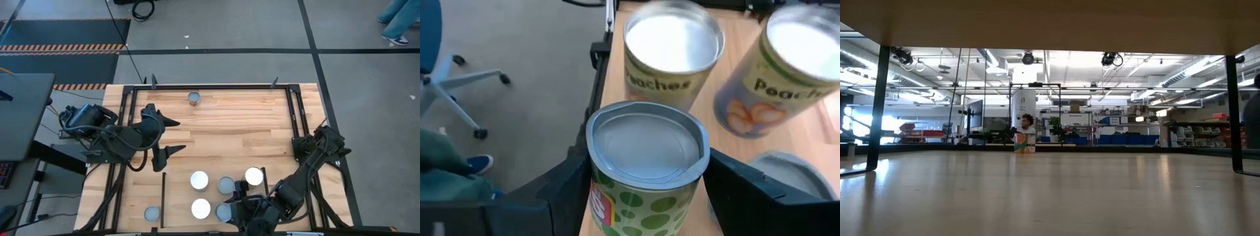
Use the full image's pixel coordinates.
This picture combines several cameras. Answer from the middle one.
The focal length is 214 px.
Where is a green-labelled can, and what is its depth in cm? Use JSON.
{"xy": [646, 141], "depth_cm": 10.9}
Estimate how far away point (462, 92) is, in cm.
137.1
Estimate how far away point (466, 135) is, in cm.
124.1
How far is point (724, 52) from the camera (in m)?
0.26
